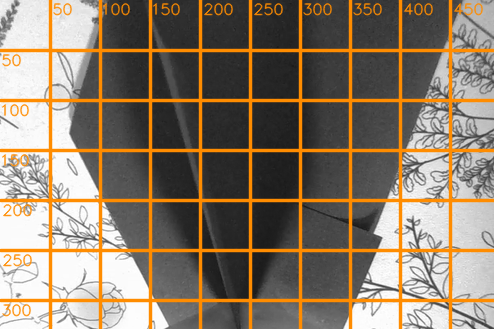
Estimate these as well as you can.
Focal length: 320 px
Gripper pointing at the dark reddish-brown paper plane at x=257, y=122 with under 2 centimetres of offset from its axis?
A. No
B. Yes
A

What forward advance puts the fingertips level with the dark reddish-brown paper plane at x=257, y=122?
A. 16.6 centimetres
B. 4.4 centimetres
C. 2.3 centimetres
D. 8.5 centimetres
C

